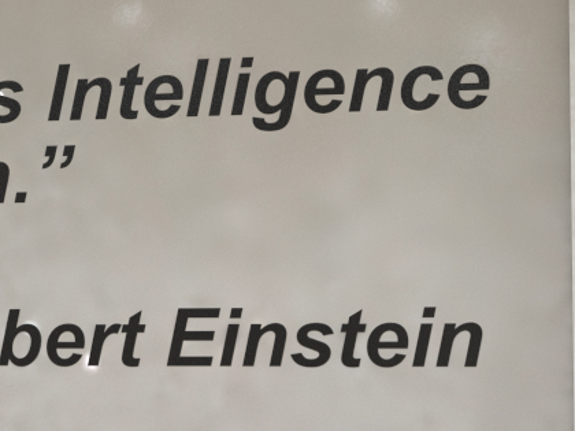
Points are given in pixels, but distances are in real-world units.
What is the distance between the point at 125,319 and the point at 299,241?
38.9 inches

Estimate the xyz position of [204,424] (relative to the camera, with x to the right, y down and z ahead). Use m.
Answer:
(-0.41, 1.05, 6.13)

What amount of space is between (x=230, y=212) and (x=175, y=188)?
0.31 m

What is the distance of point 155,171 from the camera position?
627 centimetres

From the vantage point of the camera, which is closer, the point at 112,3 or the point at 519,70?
the point at 519,70

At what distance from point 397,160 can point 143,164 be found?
131cm

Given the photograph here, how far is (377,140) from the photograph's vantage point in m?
6.00

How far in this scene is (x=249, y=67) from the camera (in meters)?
6.18

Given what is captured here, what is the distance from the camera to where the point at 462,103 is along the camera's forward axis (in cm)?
590

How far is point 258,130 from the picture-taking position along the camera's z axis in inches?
242

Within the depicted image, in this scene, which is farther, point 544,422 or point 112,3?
point 112,3

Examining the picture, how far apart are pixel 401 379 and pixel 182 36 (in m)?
2.06

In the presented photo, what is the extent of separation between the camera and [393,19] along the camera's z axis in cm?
600

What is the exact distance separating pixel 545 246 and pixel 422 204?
0.64 meters

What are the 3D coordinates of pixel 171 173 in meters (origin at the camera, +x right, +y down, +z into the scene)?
(-0.58, -0.21, 6.25)

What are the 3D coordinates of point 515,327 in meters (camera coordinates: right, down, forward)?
(1.10, 0.54, 5.78)

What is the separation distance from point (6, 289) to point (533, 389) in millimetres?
2753

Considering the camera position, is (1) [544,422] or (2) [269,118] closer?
(1) [544,422]

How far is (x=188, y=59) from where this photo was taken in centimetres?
626

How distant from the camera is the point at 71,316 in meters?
6.34

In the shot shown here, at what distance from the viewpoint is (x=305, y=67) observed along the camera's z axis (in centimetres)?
610
